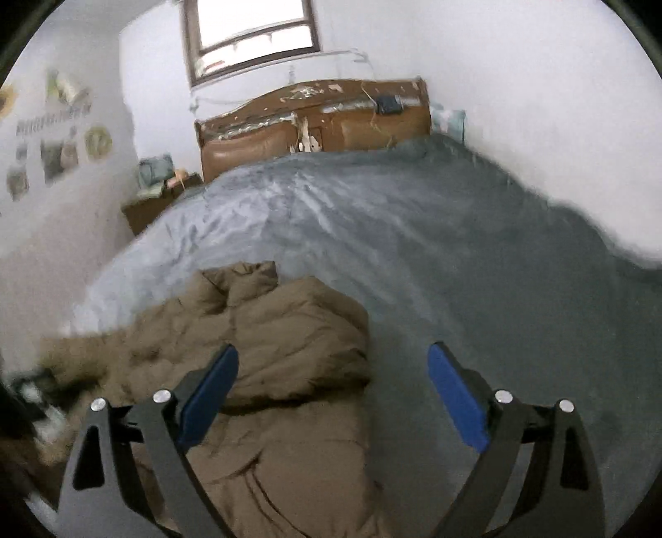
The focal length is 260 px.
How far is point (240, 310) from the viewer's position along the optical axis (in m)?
0.383

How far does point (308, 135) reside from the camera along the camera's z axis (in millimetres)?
1766

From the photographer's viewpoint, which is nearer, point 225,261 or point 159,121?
point 225,261

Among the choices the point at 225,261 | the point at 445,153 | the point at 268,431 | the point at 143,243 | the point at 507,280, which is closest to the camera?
the point at 268,431

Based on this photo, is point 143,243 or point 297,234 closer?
point 297,234

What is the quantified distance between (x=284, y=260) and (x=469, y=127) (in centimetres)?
141.1

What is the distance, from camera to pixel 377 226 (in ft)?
2.529

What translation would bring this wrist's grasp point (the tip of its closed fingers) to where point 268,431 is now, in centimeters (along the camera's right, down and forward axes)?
(-6.8, 13.7, 10.4)

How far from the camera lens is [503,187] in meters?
0.862

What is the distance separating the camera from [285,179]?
137.0 centimetres

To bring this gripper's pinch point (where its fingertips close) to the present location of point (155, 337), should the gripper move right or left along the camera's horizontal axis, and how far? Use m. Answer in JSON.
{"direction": "left", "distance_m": 0.306}

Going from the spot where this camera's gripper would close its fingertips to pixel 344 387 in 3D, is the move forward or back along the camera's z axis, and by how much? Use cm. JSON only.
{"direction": "forward", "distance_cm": 14.0}

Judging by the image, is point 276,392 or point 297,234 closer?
point 276,392

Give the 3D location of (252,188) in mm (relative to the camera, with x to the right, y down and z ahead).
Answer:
(-449, -476, 1361)

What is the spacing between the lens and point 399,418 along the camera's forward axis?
0.942ft

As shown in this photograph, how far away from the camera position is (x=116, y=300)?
63.5cm

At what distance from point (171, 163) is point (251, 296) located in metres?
2.273

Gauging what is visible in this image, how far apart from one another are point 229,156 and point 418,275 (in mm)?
1877

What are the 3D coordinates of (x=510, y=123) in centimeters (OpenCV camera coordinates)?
(86.6, -71.5, 83.7)

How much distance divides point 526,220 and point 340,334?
2.421 ft

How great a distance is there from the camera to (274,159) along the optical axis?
1.686 meters

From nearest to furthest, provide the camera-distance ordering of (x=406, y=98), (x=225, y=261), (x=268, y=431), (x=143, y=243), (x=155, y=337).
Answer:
(x=268, y=431)
(x=155, y=337)
(x=225, y=261)
(x=143, y=243)
(x=406, y=98)

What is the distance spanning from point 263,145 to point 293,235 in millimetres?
1352

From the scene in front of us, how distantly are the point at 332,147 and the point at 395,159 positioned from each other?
1.920 feet

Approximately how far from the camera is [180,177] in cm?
183.8

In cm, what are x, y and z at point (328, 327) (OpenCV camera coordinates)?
(-0.2, 7.1, 32.1)

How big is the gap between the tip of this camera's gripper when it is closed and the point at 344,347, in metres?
0.172
